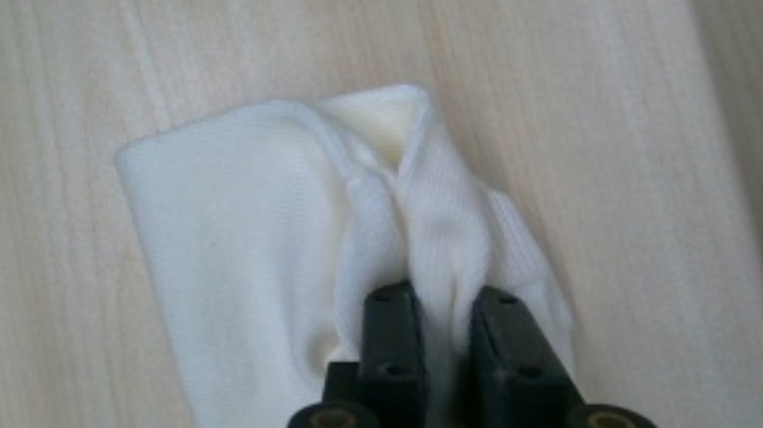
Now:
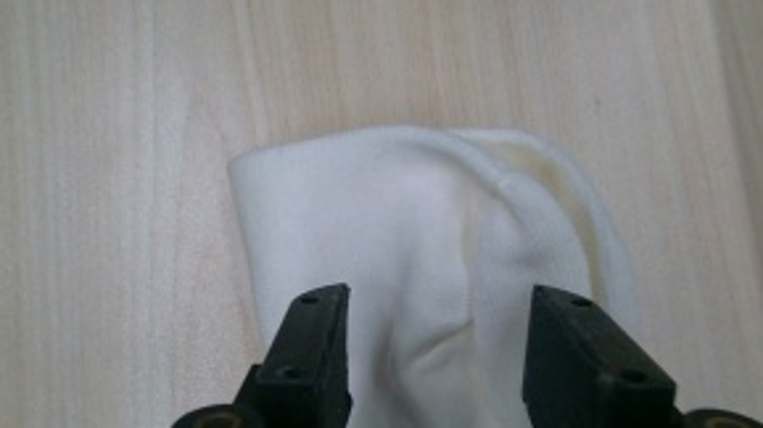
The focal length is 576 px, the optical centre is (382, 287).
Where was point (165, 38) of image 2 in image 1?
[48, 30]
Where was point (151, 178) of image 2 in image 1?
[59, 184]
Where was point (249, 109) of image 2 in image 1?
[145, 93]
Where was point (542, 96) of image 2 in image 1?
[461, 20]
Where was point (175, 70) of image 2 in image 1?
[64, 63]
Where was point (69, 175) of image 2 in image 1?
out of view
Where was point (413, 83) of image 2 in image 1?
[314, 32]
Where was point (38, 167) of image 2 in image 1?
out of view
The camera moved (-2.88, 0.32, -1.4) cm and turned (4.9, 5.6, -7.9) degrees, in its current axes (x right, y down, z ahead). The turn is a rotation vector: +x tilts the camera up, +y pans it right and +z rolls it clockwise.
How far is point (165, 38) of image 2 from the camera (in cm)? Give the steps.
In image 1: (48, 30)
Lens distortion: small
Corrected for the turn = (48, 30) rotated by (-4.9, -5.6, 7.9) degrees = (20, 26)
Shift in x = 20 − 165 = -145 px
Pixels from centre = 20 − 382 = -362 px
Depth = (focal length × move right − pixels from centre × move ahead) / shift = (576 × (-2.88) − (-362) × (-1.4)) / (-145) = (-1658.88 − 506.8) / (-145) = -2165.68 / (-145) = 14.9 cm
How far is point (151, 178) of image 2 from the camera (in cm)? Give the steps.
In image 1: (59, 184)
Lens distortion: small
Corrected for the turn = (59, 184) rotated by (-4.9, -5.6, 7.9) degrees = (2, 180)
Shift in x = 2 − 151 = -149 px
Pixels from centre = 2 − 382 = -380 px
Depth = (focal length × move right − pixels from centre × move ahead) / shift = (576 × (-2.88) − (-380) × (-1.4)) / (-149) = (-1658.88 − 532) / (-149) = -2190.88 / (-149) = 14.7 cm
